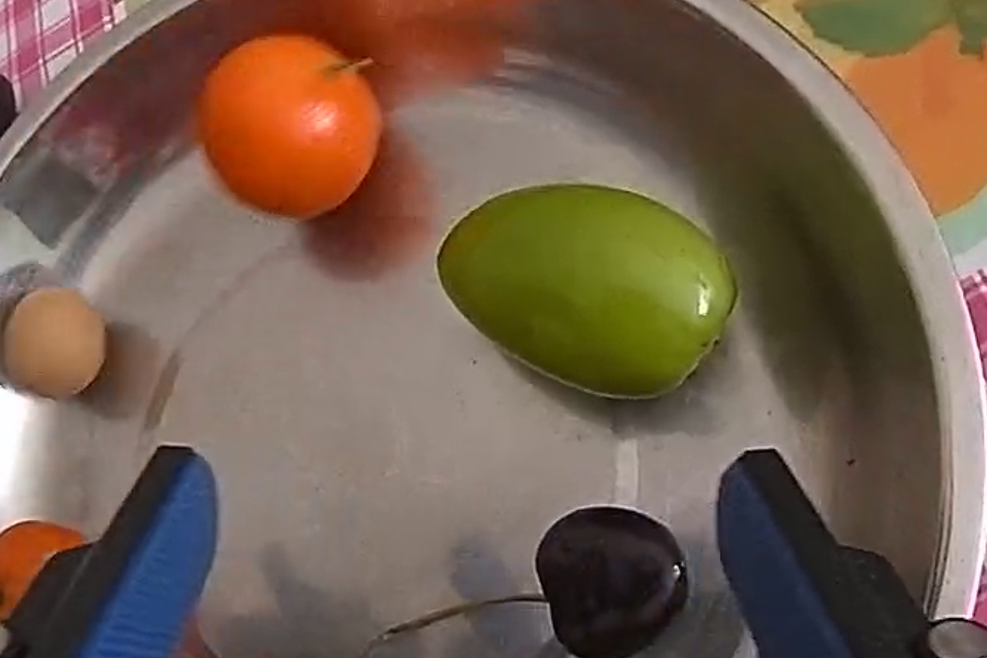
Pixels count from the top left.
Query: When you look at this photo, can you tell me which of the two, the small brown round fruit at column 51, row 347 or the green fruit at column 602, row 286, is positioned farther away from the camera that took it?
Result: the small brown round fruit
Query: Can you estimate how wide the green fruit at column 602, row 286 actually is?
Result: roughly 0.035 m
